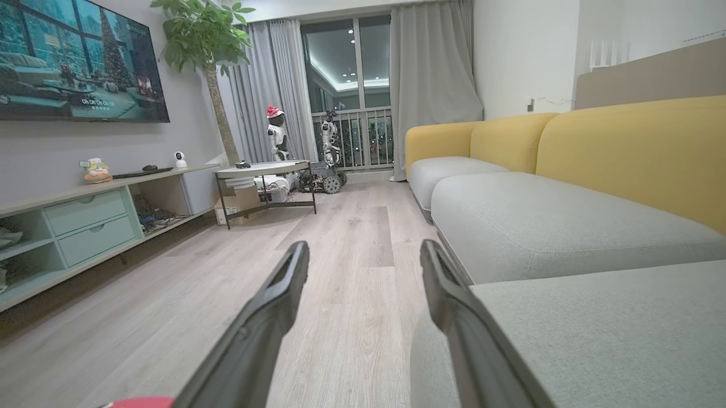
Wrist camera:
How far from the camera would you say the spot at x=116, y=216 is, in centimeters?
150.8 centimeters

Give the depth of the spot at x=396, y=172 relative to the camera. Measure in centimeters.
360.2 centimeters

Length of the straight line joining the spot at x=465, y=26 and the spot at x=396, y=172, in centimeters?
185.7 centimeters

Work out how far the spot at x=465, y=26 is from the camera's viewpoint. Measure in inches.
127.8 inches

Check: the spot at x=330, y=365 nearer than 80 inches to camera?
yes

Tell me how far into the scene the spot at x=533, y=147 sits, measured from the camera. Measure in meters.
1.668 meters

